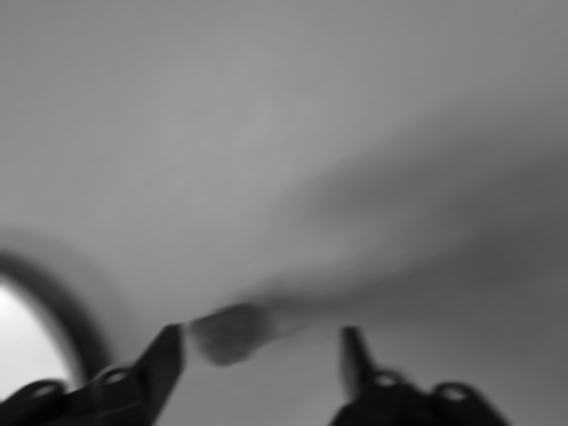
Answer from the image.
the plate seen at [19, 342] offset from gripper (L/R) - Left: 171mm
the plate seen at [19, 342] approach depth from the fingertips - 67mm
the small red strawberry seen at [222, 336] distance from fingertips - 28mm
